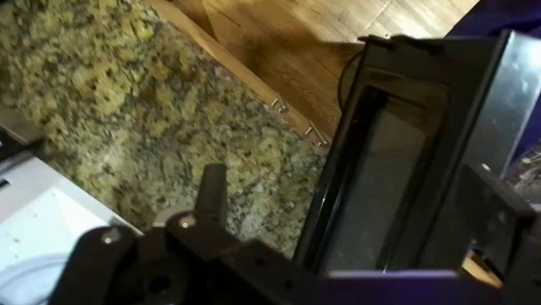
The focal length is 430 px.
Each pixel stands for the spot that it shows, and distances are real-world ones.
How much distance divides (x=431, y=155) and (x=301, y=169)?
279mm

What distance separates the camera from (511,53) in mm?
233

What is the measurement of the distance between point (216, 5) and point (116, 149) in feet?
2.960

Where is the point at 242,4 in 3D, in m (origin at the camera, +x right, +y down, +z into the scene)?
(-0.087, -0.459, 1.318)

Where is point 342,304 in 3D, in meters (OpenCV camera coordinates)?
(0.013, 0.027, 0.078)

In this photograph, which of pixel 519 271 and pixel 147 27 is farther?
pixel 147 27

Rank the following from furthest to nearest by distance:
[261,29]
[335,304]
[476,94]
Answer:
[261,29] > [476,94] > [335,304]

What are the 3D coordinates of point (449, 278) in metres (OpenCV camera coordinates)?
(0.041, 0.029, 0.100)

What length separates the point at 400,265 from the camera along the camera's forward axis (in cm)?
28.2

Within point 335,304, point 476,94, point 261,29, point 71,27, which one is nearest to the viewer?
point 335,304

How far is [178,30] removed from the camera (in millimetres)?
505

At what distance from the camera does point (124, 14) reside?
0.491 meters

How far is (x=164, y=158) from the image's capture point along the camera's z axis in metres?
0.539

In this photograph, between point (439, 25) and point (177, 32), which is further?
point (439, 25)

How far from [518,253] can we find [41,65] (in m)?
0.535

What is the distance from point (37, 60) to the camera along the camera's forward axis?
501 mm

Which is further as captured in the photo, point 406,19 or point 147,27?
point 406,19

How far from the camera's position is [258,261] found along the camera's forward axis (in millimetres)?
93

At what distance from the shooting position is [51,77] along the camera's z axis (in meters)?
0.507

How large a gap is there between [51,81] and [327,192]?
1.156 ft

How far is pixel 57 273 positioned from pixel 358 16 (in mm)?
1153

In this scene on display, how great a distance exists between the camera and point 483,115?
0.240 m

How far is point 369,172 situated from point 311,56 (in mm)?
1014
